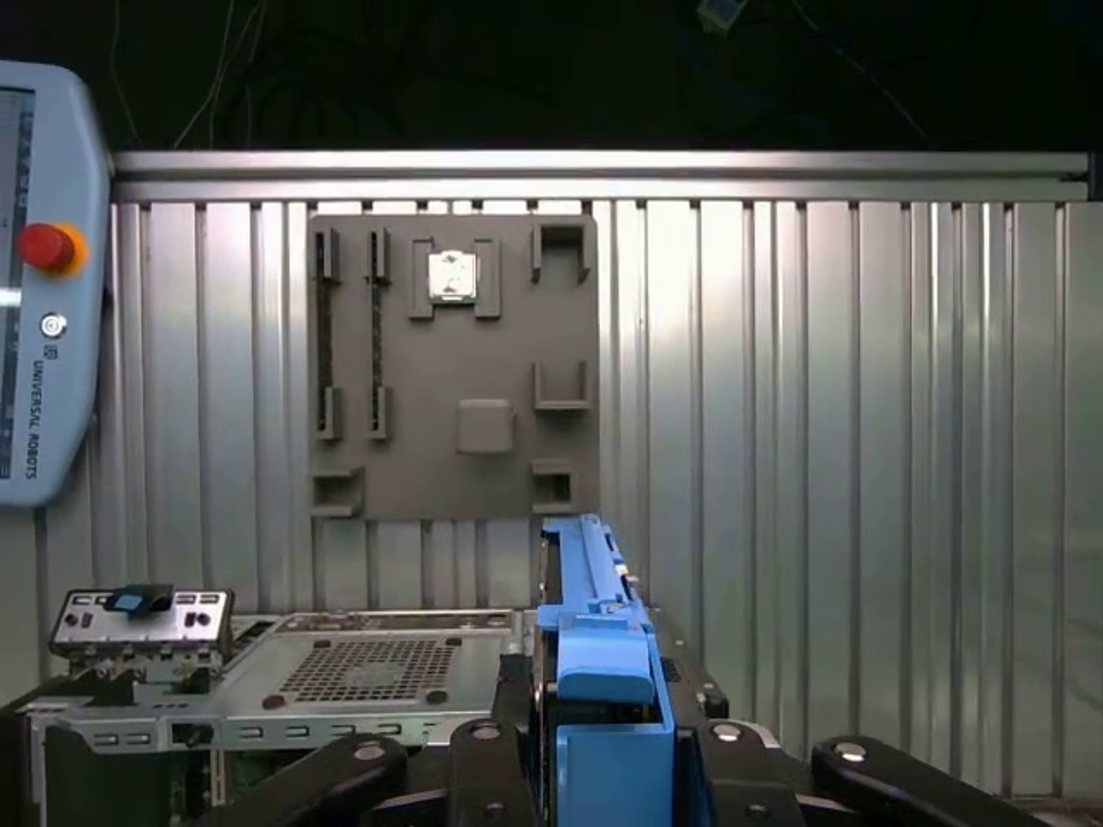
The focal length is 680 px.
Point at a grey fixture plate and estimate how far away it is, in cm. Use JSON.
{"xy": [450, 360], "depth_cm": 48.5}
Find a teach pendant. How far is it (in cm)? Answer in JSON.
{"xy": [43, 257], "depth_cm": 43.1}
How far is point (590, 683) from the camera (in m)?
0.120
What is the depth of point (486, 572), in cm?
49.9
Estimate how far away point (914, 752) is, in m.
0.515
